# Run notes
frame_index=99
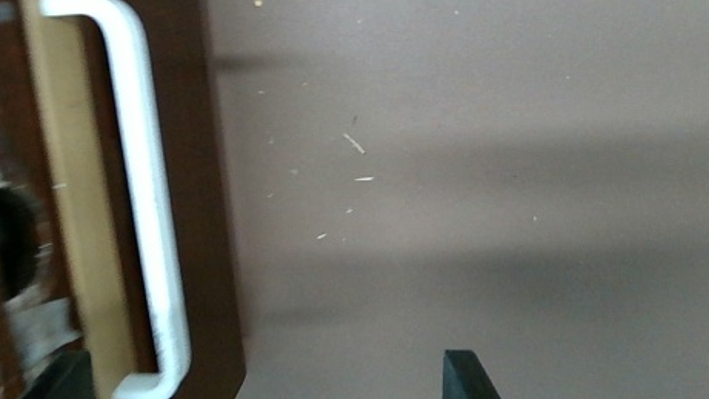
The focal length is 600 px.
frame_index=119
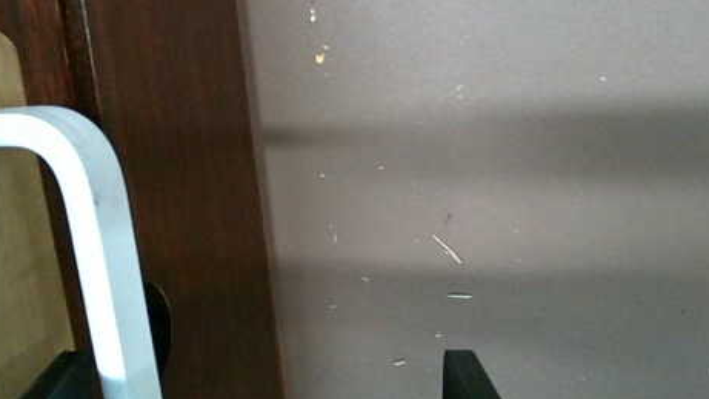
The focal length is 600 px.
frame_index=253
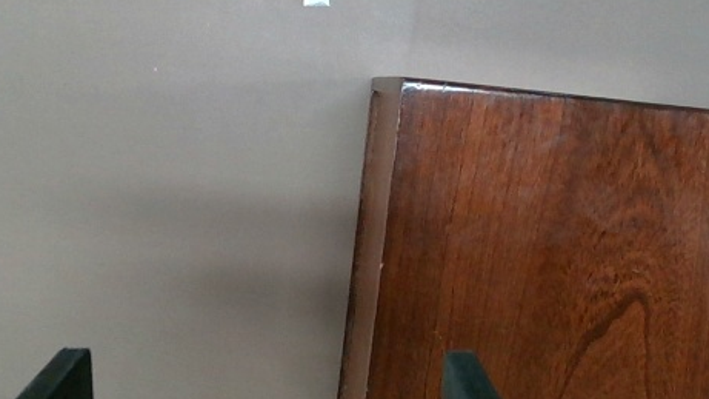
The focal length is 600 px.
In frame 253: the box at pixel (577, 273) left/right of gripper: right
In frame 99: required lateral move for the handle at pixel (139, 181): left
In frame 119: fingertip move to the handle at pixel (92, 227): left by 36 millimetres, up by 46 millimetres and back by 31 millimetres
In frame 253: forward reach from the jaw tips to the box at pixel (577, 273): 191 millimetres
